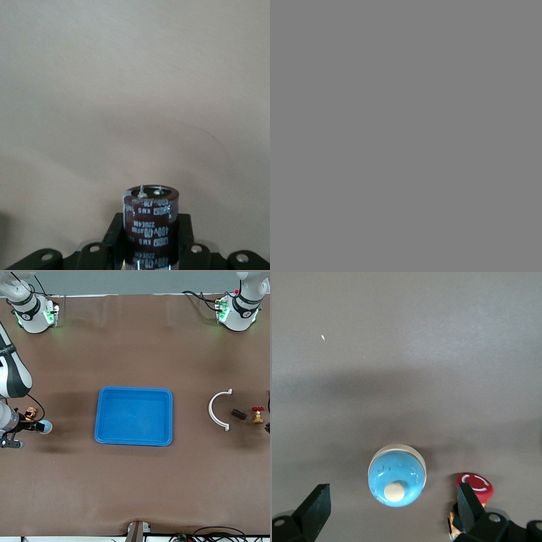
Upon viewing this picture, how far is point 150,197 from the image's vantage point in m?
0.131

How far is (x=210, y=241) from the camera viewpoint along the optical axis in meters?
0.234

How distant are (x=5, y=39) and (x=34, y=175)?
11.5 cm

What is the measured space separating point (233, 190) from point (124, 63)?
0.468 ft

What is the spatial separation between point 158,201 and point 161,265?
33mm

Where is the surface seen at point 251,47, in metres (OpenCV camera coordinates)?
(0.093, -0.069, 0.199)

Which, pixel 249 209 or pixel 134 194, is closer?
pixel 134 194

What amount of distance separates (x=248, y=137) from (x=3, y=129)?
209 millimetres

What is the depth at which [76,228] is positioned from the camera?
248 millimetres

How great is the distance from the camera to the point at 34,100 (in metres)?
0.230

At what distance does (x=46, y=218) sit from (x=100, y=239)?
0.173 ft

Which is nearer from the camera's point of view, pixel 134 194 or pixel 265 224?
pixel 134 194

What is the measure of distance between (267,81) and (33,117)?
7.74 inches

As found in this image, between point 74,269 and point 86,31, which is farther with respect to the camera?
point 86,31

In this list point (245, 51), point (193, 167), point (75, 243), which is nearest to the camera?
point (245, 51)

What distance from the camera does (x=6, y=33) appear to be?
0.732 ft

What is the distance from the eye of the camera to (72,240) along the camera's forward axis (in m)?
0.251

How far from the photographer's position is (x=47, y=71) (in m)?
0.225

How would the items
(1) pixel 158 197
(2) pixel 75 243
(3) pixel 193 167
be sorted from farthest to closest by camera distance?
(2) pixel 75 243
(3) pixel 193 167
(1) pixel 158 197

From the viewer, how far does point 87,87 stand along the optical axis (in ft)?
0.730

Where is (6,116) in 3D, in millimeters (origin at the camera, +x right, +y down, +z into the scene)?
(-107, -16, 236)

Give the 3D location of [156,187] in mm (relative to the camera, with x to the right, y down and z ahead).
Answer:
(12, 30, 150)

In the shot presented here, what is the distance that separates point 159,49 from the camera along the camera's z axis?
20.9 centimetres
